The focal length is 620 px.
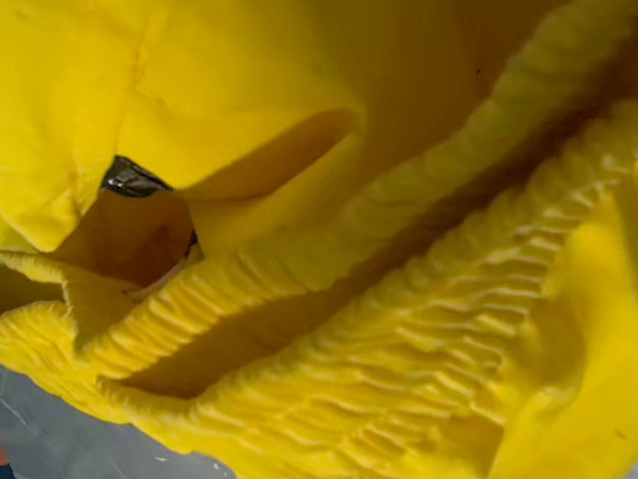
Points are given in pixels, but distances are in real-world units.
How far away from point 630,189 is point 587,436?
6.3 cm

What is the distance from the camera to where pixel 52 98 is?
132 millimetres

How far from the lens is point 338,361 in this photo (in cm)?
10.8

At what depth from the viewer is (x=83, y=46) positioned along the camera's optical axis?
12.3 centimetres

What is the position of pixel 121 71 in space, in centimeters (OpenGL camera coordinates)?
(-4.0, 3.2, -12.7)

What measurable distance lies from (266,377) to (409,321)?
3.0cm

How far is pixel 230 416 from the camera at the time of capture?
0.12 m

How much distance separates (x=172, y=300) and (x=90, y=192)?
4.9 centimetres

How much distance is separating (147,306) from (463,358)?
0.205ft

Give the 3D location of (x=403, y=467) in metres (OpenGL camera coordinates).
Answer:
(0.019, -0.047, -0.137)

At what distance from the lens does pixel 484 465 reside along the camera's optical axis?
13.7 cm

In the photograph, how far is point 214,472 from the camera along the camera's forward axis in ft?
1.15

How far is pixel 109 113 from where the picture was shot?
0.440 feet

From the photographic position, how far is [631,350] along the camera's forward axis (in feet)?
0.45

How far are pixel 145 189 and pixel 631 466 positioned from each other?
0.14 m

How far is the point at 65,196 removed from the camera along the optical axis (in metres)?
0.15

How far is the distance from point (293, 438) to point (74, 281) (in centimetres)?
7.3

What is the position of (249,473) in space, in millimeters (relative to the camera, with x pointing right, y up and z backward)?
(-16, -52, -149)
